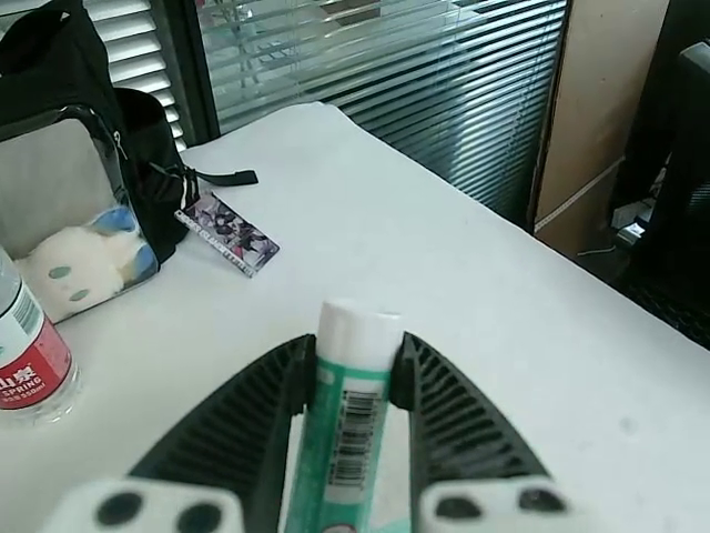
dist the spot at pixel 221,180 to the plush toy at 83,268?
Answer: 21 centimeters
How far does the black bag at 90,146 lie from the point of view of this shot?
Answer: 39 centimeters
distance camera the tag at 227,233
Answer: 51 centimeters
